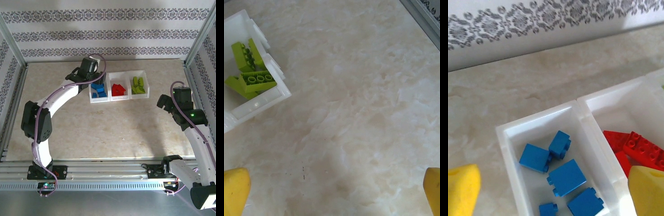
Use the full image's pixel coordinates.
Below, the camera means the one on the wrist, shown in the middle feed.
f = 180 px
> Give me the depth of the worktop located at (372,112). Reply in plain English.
0.316 m or so.
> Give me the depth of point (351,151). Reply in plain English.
0.303 m or so.
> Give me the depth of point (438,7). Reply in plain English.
0.378 m or so.
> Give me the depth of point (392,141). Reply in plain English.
0.296 m or so.
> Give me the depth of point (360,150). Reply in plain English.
0.300 m or so.
